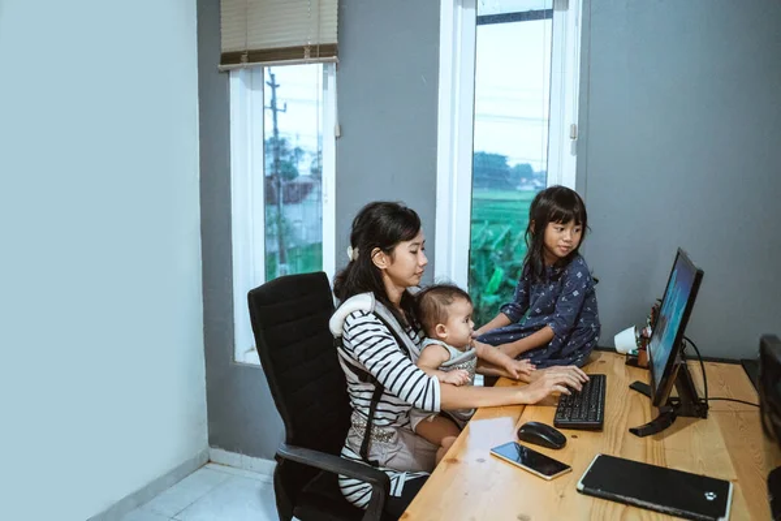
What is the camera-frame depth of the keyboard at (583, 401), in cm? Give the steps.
Edges: (590, 374), (590, 430)
Real size across the view ≈ 14.5 cm
Apparent size = 430 − 374 = 56 px
Focal length ≈ 590 px
Distance from the camera = focal length × real size ÷ apparent size = 590 × 14.5 ÷ 56 = 152.8 cm
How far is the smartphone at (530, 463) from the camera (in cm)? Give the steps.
Edges: (498, 445), (563, 474)
Real size across the view ≈ 14.8 cm
Apparent size = √((563 − 498)² + (474 − 445)²) = 71 px
Distance from the camera = focal length × real size ÷ apparent size = 590 × 14.8 ÷ 71 = 123.0 cm
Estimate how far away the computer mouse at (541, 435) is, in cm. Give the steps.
Edges: (518, 428), (566, 442)
Real size across the view ≈ 11.3 cm
Apparent size = √((566 − 518)² + (442 − 428)²) = 50 px
Distance from the camera = focal length × real size ÷ apparent size = 590 × 11.3 ÷ 50 = 133.3 cm
